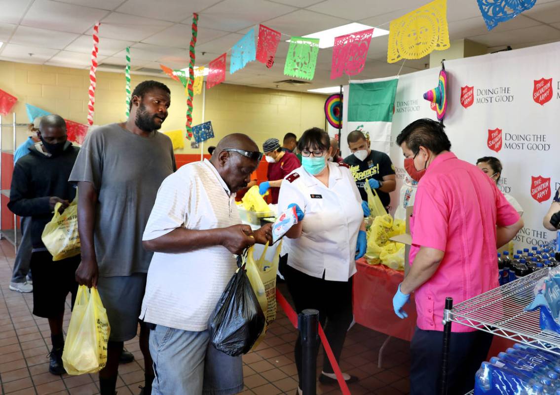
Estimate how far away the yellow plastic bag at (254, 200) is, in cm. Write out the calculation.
Endpoints: (241, 204), (268, 204)
Physical size ≈ 27.1 cm
Size in the image = 268 - 241 = 27 px
Focal length ≈ 450 px
Depth = focal length · physical size / size in the image = 450 · 27.1 / 27 = 451.7 cm
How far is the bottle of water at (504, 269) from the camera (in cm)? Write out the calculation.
Endpoints: (500, 253), (502, 285)
Physical size ≈ 18.0 cm
Size in the image = √((502 - 500)² + (285 - 253)²) = 32 px
Depth = focal length · physical size / size in the image = 450 · 18.0 / 32 = 253.1 cm
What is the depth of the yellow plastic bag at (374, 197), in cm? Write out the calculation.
Endpoints: (366, 181), (384, 215)
Physical size ≈ 33.0 cm
Size in the image = √((384 - 366)² + (215 - 181)²) = 38 px
Depth = focal length · physical size / size in the image = 450 · 33.0 / 38 = 390.8 cm
